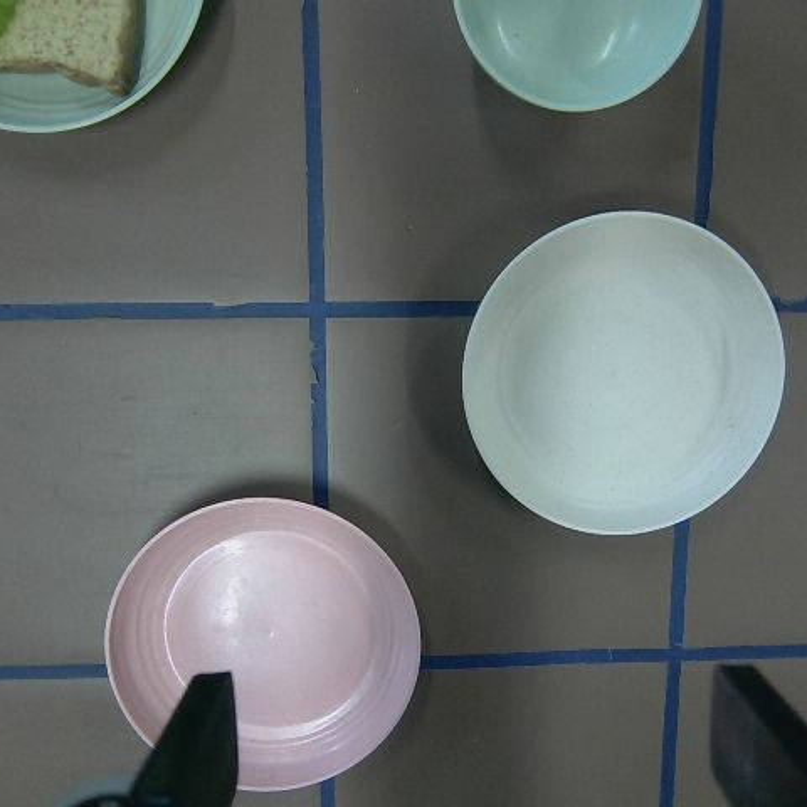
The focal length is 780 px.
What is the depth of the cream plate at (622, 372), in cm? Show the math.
Real size ≈ 20.1 cm
Edges: (473, 437), (773, 308)
Apparent size = √((773 − 473)² + (437 − 308)²) = 327 px
Distance = focal length × real size ÷ apparent size = 780 × 20.1 ÷ 327 = 47.9 cm
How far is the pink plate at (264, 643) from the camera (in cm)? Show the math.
Real size ≈ 20.8 cm
Edges: (125, 572), (404, 709)
Apparent size = √((404 − 125)² + (709 − 572)²) = 311 px
Distance = focal length × real size ÷ apparent size = 780 × 20.8 ÷ 311 = 52.2 cm
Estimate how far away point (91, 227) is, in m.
0.483
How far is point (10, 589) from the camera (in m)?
0.521
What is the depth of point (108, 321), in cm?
49.3
